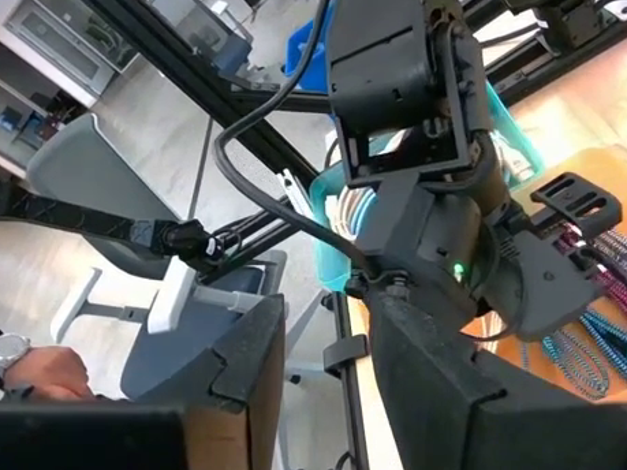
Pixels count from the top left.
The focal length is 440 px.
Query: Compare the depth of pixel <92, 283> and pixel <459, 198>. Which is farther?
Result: Probably pixel <92, 283>.
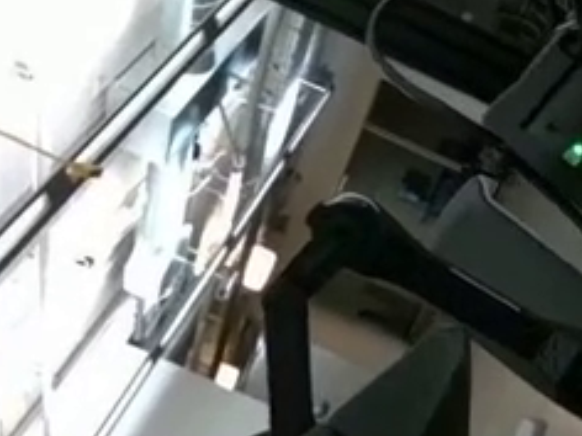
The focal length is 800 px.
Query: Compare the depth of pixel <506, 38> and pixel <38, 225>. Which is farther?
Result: Probably pixel <38, 225>.
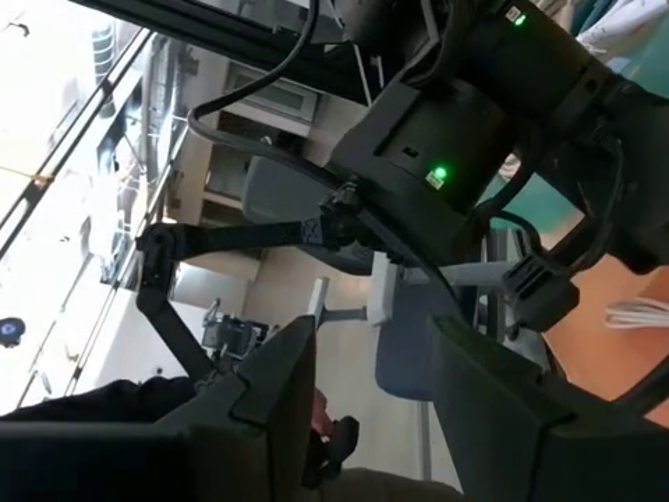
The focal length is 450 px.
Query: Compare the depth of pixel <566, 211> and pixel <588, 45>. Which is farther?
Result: Probably pixel <566, 211>.
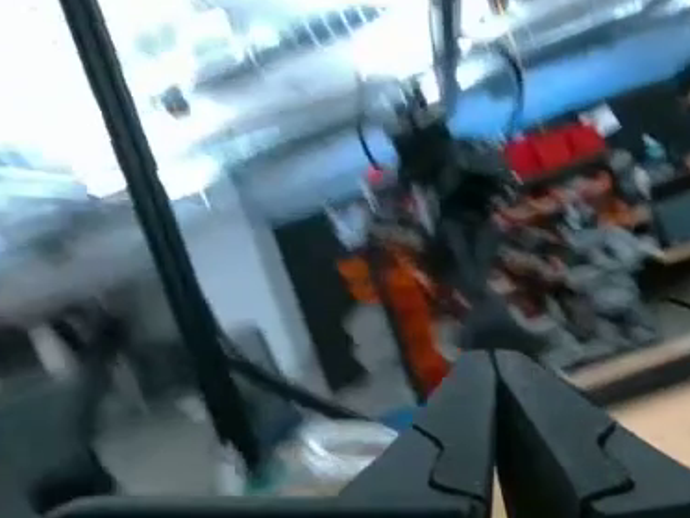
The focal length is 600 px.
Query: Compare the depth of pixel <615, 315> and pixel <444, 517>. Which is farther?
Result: Probably pixel <615, 315>.
